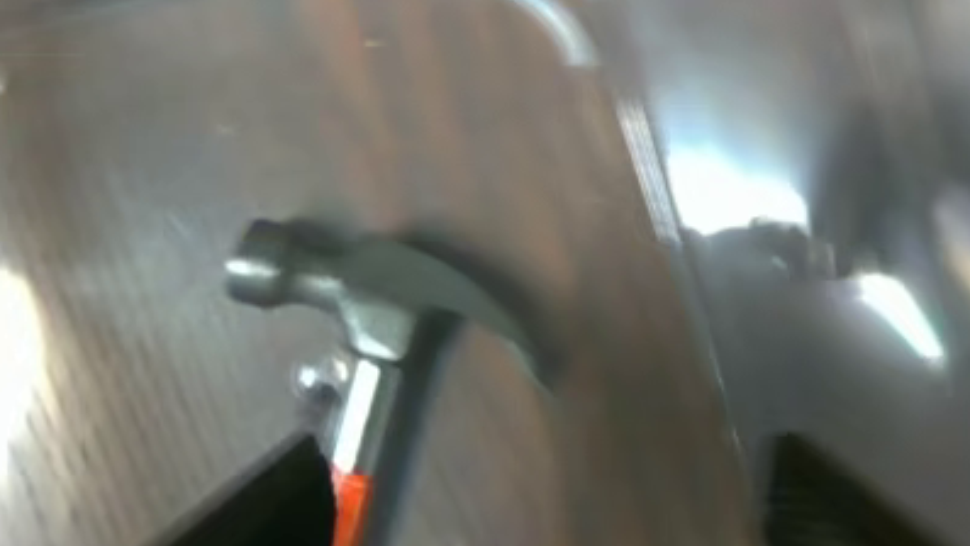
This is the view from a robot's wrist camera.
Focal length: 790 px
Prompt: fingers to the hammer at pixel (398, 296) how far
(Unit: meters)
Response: 0.081m.

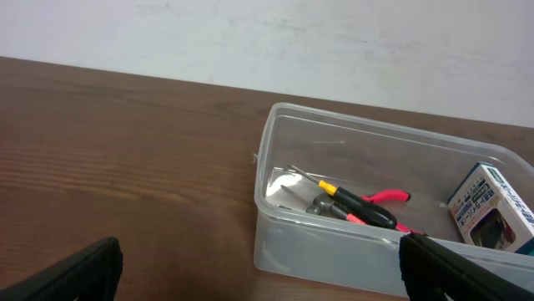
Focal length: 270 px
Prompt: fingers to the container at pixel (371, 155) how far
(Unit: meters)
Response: 0.312m.

